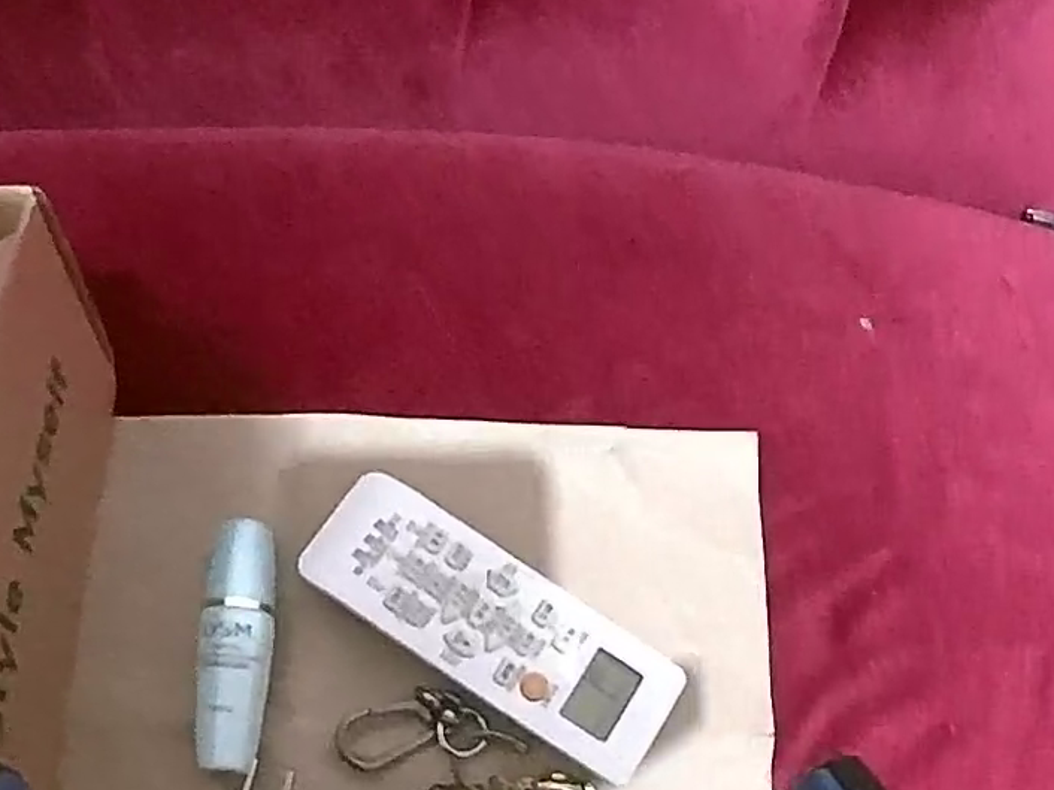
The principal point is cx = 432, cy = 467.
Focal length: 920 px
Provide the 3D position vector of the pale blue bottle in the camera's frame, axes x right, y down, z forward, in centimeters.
(-6.0, 4.7, 28.9)
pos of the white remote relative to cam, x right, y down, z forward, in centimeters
(2.4, 4.1, 29.5)
